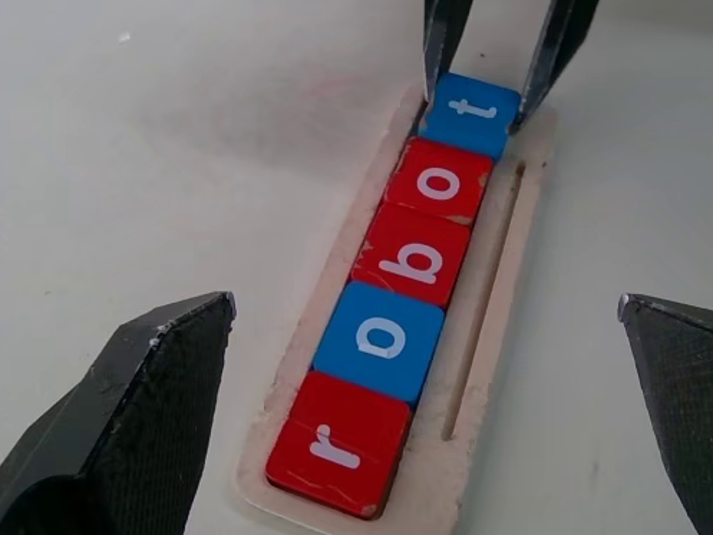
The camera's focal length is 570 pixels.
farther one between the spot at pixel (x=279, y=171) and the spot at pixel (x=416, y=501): the spot at pixel (x=279, y=171)
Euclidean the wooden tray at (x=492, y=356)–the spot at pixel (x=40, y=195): 169 mm
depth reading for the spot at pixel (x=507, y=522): 148 mm
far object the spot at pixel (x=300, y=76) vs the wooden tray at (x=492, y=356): the spot at pixel (x=300, y=76)
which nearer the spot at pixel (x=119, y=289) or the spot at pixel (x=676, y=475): the spot at pixel (x=676, y=475)
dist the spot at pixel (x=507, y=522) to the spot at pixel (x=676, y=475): 74 mm
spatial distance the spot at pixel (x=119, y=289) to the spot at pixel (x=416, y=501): 116 mm
